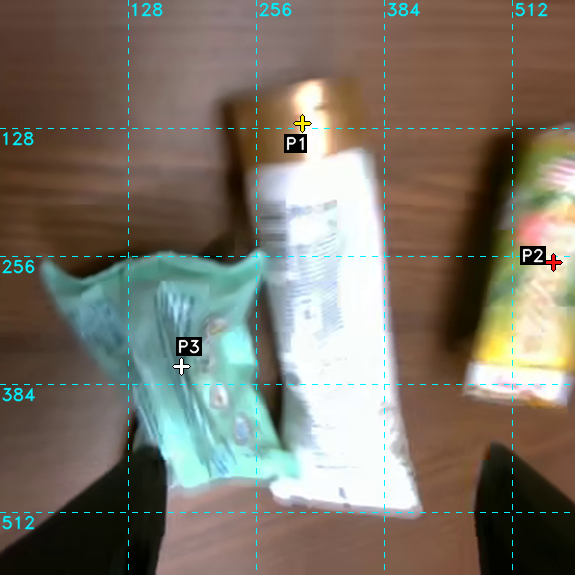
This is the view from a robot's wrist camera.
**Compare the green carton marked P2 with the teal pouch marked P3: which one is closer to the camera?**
The teal pouch

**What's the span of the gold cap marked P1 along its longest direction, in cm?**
About 4.7 cm

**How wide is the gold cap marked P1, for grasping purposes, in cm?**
About 2.6 cm

